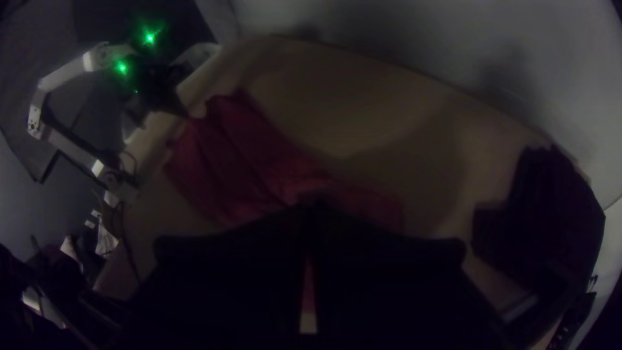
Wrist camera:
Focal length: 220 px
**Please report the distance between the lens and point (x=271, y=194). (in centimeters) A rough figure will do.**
Around 34 centimeters.

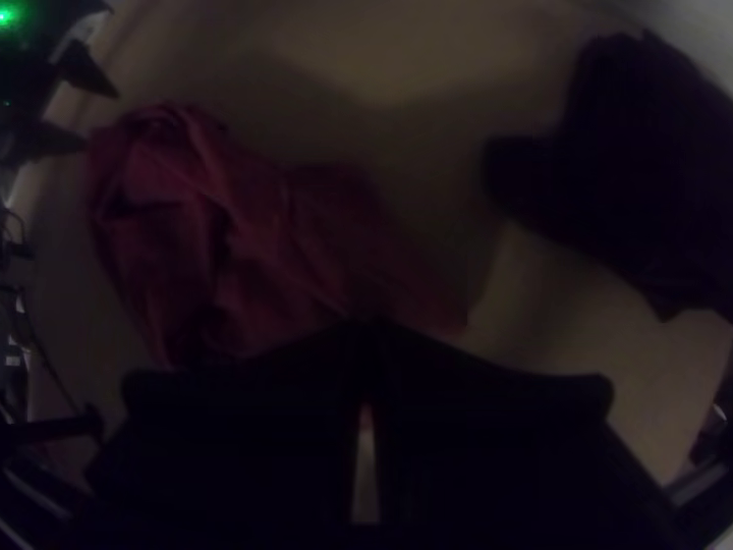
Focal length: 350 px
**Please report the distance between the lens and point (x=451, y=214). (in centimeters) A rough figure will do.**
Around 27 centimeters.

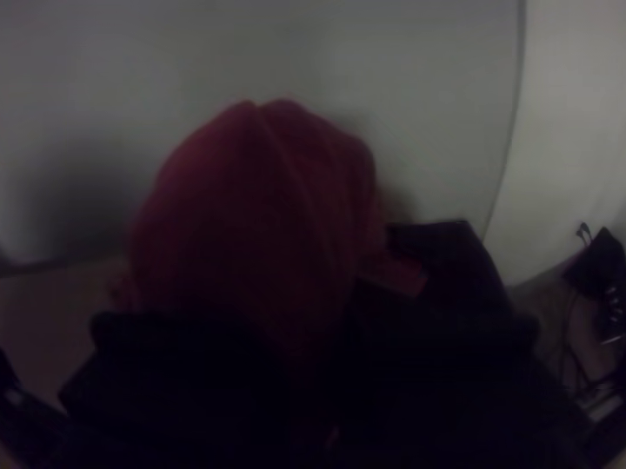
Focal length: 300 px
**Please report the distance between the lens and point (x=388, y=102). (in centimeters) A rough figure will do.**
Around 39 centimeters.

